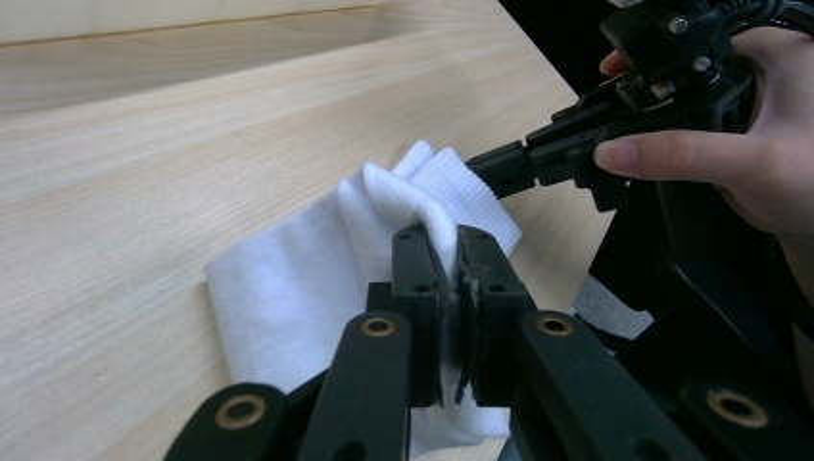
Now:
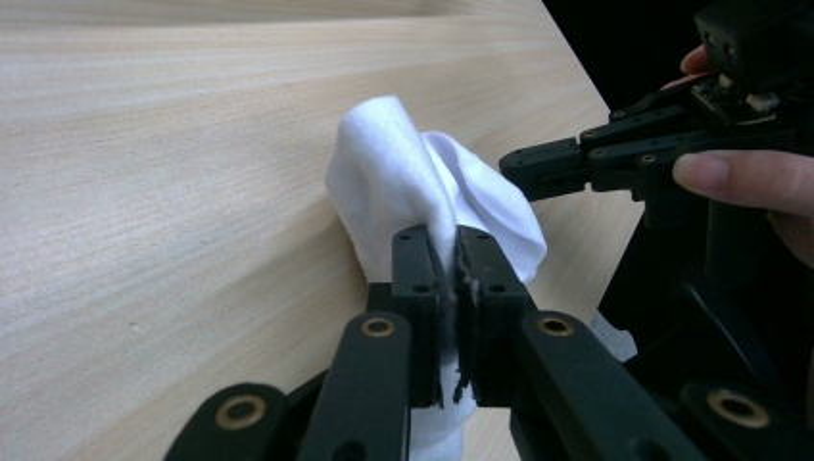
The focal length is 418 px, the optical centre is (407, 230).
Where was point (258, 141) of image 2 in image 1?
[209, 189]
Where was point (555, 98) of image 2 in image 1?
[521, 97]
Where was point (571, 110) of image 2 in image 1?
[539, 106]
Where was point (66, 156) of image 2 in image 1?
[26, 232]
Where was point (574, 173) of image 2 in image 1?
[521, 172]
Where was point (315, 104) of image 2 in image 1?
[265, 146]
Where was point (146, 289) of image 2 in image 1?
[109, 340]
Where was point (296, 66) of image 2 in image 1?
[243, 113]
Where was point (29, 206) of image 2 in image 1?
out of view
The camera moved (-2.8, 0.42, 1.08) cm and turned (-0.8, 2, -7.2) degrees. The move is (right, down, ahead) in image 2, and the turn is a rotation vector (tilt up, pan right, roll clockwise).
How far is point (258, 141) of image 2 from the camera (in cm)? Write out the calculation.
In image 1: (209, 189)
Lens distortion: small
Without the rotation = (209, 189) rotated by (0.8, -2, 7.2) degrees = (198, 156)
Disparity in x = 198 - 258 = -60 px
Pixels from centre = 198 - 407 = -209 px
Depth = (focal length * move right - pixels from centre * move ahead) / disparity = (418 * (-2.8) - (-209) * 1.08) / (-60) = (-1170.4 - (-225.72)) / (-60) = -944.68 / (-60) = 15.7 cm
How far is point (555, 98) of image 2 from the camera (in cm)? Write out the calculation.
In image 1: (521, 97)
Lens distortion: small
Without the rotation = (521, 97) rotated by (0.8, -2, 7.2) degrees = (522, 106)
Disparity in x = 522 - 555 = -33 px
Pixels from centre = 522 - 407 = 115 px
Depth = (focal length * move right - pixels from centre * move ahead) / disparity = (418 * (-2.8) - 115 * 1.08) / (-33) = (-1170.4 - 124.2) / (-33) = -1294.6 / (-33) = 39.2 cm
